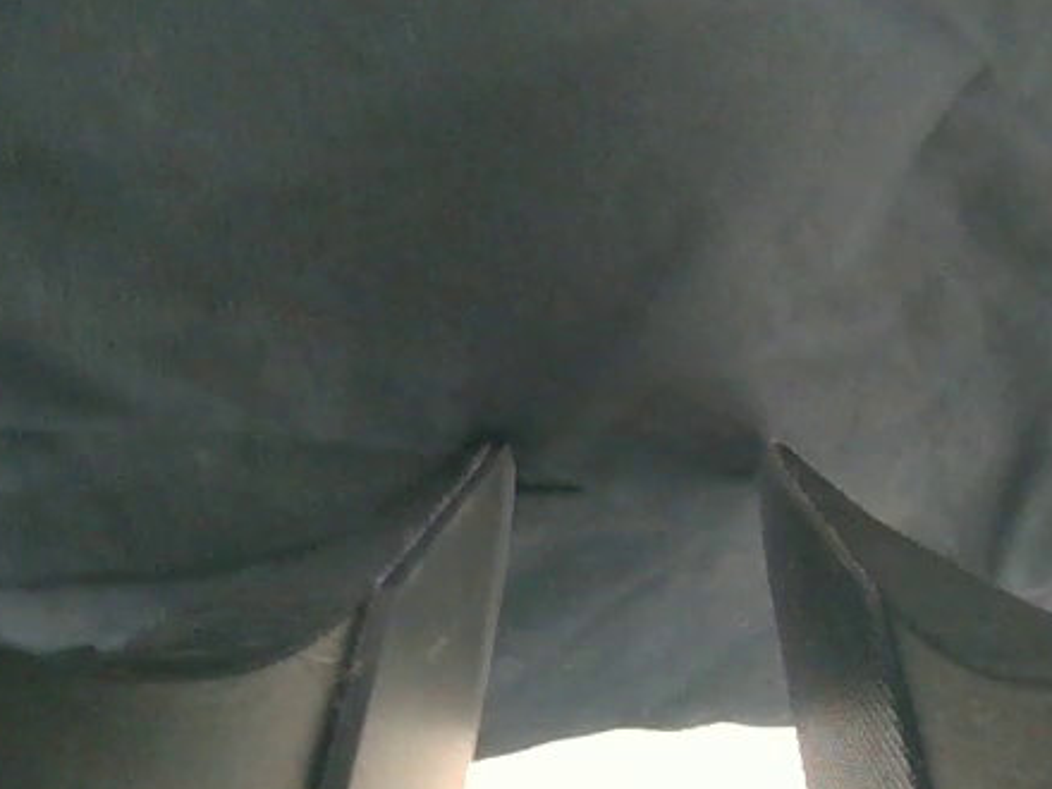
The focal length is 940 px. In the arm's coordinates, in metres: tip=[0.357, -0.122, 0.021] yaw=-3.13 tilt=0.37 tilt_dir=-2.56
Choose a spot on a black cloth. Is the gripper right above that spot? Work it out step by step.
Black cloth: at (931, 125)
Spot straight below the gripper: (616, 441)
Offset right in the image ≈ 0.049 m
Offset up in the image ≈ 0.047 m
Image right, in the arm's axes = (cos(yaw), sin(yaw)) = (cos(-3.13), sin(-3.13)) = (-1.000, -0.012)
Image up, in the arm's axes = (-sin(yaw), cos(yaw)) = (0.012, -1.000)
Move = offset right · image right + offset up · image up = 0.049 · (-1.000, -0.012) + 0.047 · (0.012, -1.000) = (-0.048, -0.048) m
Target = tip + move = (0.357, -0.122) + (-0.048, -0.048) = (0.309, -0.170) m
Distance to move = √((-0.048)² + (-0.048)²) = 0.068 m
Lined up (within 0.02 m)? 0.068 ≥ 0.02, so no
